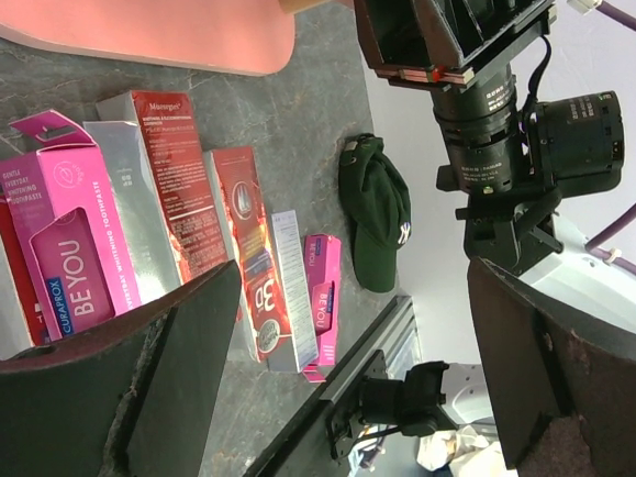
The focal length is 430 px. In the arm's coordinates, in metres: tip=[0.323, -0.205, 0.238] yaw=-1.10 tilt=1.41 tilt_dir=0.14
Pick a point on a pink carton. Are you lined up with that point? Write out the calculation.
Pink carton: at (57, 188)
Going straight down, the gripper lands at: (57, 298)
Offset right in the image: about -0.023 m
Offset up in the image: about 0.049 m
Image right, in the arm's axes = (cos(yaw), sin(yaw)) = (cos(-1.10), sin(-1.10)) = (0.454, -0.891)
Image up, in the arm's axes = (-sin(yaw), cos(yaw)) = (0.891, 0.454)
Move = offset right * image right + offset up * image up = -0.023 * (0.454, -0.891) + 0.049 * (0.891, 0.454) = (0.033, 0.043) m
Goal = tip + move = (0.323, -0.205) + (0.033, 0.043) = (0.356, -0.162) m
Distance to move = sqrt(0.033^2 + 0.043^2) = 0.054 m
Lined up (within 0.02 m)? 0.054 >= 0.02, so no
